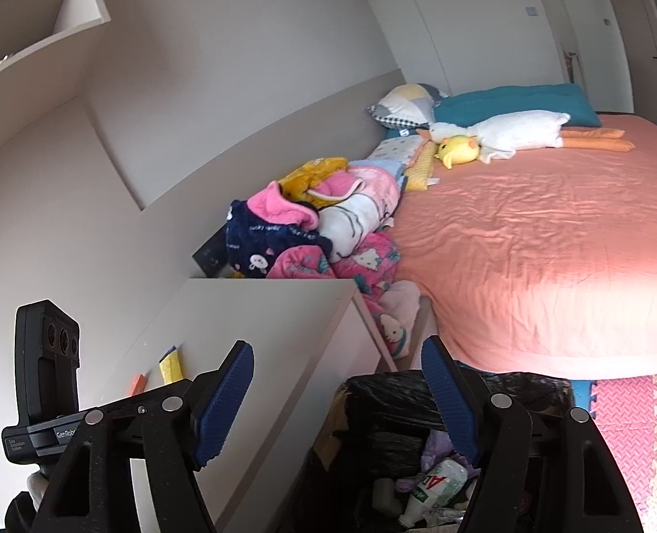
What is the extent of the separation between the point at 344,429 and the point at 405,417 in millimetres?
94

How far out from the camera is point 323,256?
25.68 inches

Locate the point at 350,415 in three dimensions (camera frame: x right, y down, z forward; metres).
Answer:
(0.032, 0.222, 0.396)

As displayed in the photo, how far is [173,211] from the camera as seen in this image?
66.8 centimetres

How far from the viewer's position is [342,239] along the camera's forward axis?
2.516 feet

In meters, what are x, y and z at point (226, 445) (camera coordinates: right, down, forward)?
(-0.118, 0.204, 0.275)

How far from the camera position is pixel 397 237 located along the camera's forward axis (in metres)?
0.933

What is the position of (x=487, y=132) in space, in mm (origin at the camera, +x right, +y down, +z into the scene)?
(746, -642, 1140)

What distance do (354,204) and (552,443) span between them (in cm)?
83.3

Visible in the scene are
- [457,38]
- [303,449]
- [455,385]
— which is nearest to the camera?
[455,385]

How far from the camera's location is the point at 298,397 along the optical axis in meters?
0.316

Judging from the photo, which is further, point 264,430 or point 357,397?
point 357,397

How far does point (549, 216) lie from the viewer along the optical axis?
2.352ft

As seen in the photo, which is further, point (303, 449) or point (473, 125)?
point (473, 125)

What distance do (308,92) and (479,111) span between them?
3.070 feet

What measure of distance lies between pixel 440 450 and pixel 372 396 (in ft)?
0.543

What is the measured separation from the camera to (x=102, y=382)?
484 millimetres

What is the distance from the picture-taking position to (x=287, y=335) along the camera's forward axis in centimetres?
38.6

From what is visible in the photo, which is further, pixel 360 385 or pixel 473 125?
pixel 473 125

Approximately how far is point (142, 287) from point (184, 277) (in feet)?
0.402

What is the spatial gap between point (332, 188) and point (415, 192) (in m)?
0.458

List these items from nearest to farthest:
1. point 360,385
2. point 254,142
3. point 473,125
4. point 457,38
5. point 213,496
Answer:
point 213,496, point 360,385, point 254,142, point 473,125, point 457,38

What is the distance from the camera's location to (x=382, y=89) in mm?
1790
